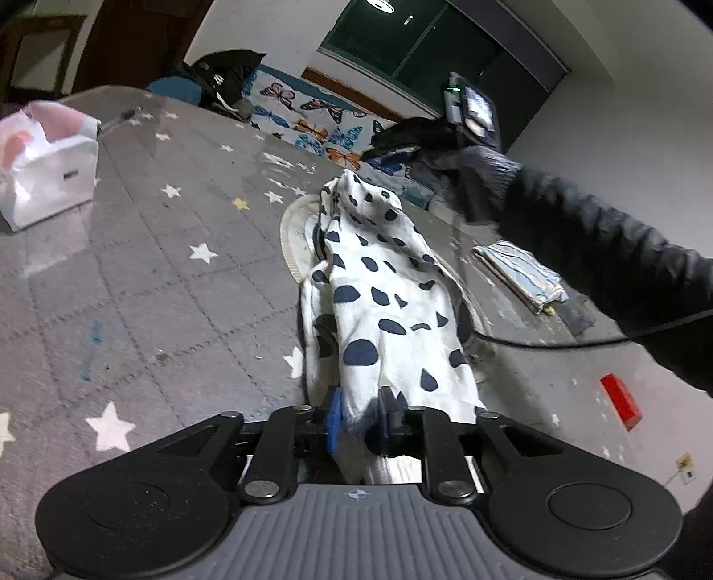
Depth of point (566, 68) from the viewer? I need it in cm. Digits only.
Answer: 216.5
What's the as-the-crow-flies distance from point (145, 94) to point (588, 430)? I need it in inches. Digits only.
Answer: 38.6
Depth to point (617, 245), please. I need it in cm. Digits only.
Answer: 24.5
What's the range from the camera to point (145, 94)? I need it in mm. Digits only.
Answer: 431
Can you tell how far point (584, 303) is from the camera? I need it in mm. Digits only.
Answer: 1846
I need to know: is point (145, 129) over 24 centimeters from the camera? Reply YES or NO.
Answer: YES
